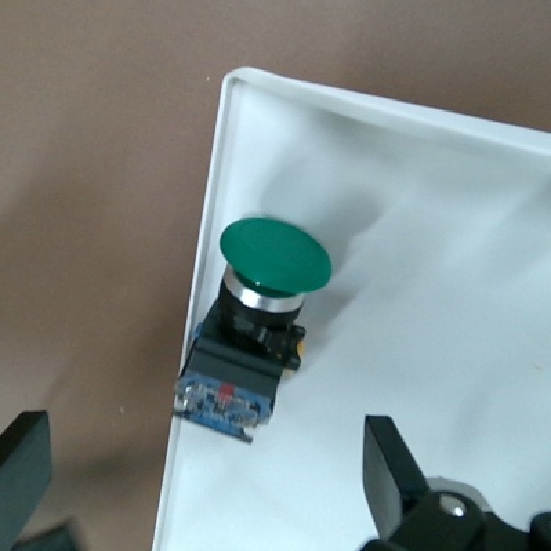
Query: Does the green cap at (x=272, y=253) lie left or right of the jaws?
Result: right
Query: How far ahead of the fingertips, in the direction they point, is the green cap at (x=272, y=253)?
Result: roughly 0.9in
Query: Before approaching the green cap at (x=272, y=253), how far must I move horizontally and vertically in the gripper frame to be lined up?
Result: 0.8in to the right, 2.0in up
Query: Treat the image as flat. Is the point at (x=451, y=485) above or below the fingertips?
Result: below
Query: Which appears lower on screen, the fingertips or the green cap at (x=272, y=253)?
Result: the fingertips
